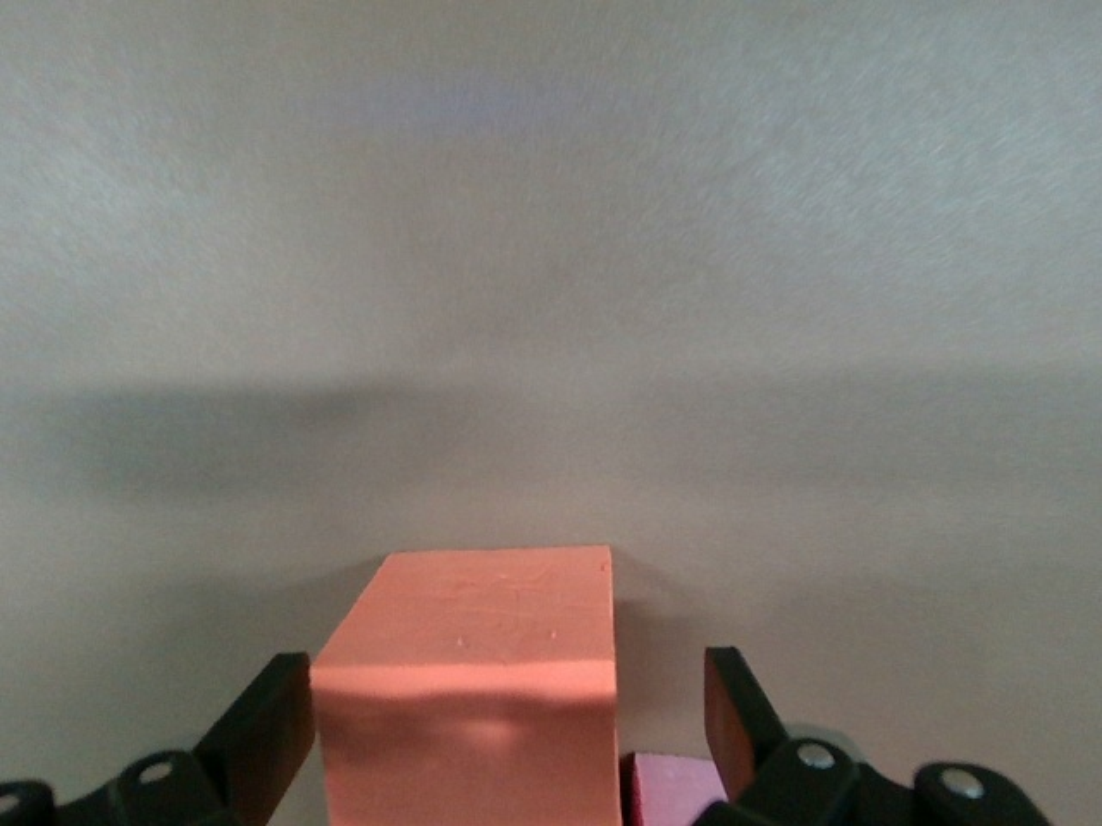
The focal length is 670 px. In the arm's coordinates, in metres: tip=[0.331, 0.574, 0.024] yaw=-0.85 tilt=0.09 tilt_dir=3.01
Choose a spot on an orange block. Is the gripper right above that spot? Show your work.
Orange block: at (469, 680)
Going straight down, the gripper lands at: (511, 658)
Offset right in the picture ≈ -0.002 m
Offset up in the picture ≈ 0.015 m (measured in the arm's xy plane; from this camera angle, the point appears below the landing spot)
Picture right, in the arm's axes = (cos(yaw), sin(yaw)) = (cos(-0.85), sin(-0.85)) = (0.660, -0.751)
Picture up, in the arm's axes = (-sin(yaw), cos(yaw)) = (0.751, 0.660)
Move = offset right × picture right + offset up × picture up = -0.002 × (0.660, -0.751) + 0.015 × (0.751, 0.660) = (0.010, 0.011) m
New position = tip + move = (0.331, 0.574) + (0.010, 0.011) = (0.341, 0.585) m
Length of the move = √(0.010² + 0.011²) = 0.015 m
Lined up (within 0.02 m)? 0.015 < 0.02, so yes
